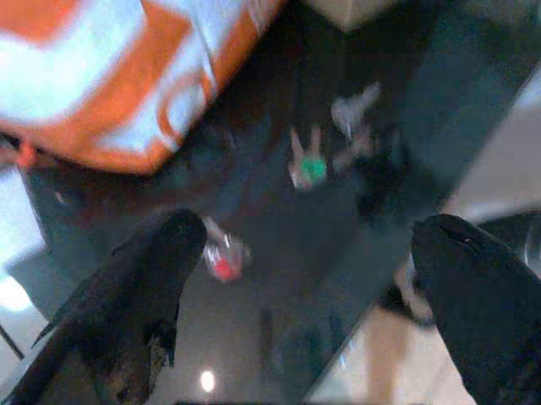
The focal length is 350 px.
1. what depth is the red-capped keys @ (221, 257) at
0.25 m.
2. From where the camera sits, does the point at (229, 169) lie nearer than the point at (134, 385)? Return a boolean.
False
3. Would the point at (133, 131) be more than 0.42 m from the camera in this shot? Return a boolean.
False
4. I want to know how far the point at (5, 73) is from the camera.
0.18 m.
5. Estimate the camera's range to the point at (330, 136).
0.29 m.
